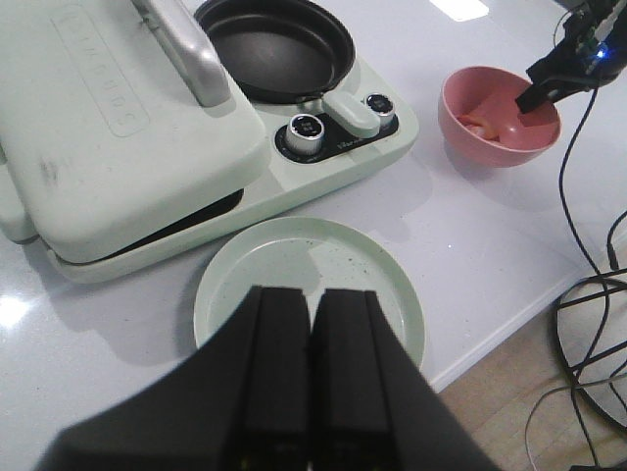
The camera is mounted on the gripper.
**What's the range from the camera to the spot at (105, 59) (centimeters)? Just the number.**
36.4

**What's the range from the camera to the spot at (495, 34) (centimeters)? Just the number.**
73.2

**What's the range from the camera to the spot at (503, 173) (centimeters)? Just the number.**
55.2

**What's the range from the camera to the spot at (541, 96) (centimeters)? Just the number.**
51.0

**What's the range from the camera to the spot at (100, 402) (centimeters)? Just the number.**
33.7

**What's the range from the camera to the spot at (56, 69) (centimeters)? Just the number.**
35.8

